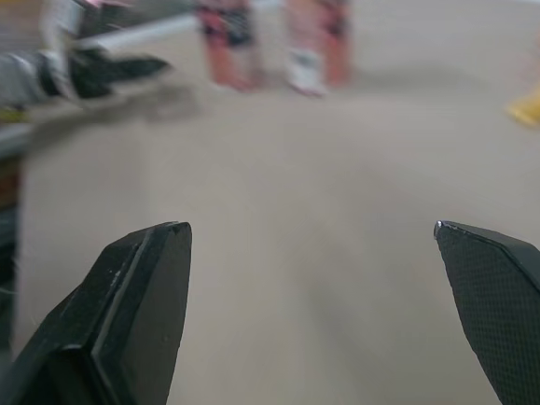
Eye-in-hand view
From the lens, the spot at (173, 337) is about 79 mm away.
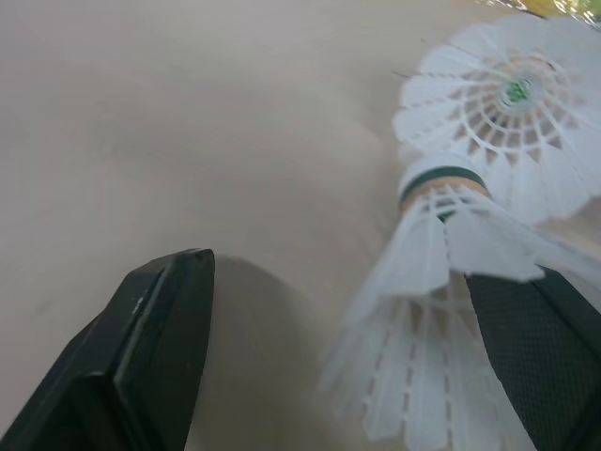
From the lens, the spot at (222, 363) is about 90 mm away.
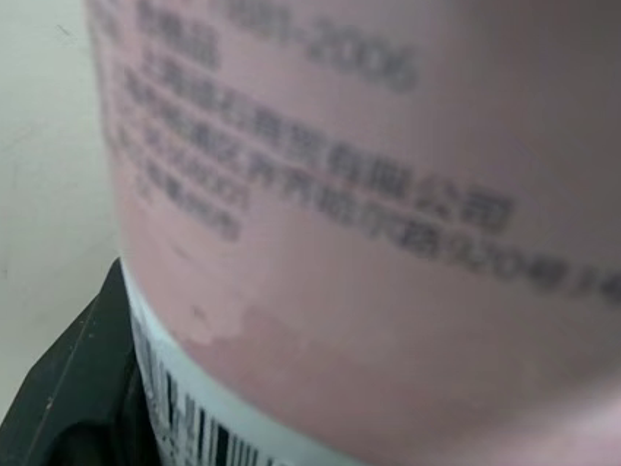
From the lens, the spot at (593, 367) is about 53 mm away.
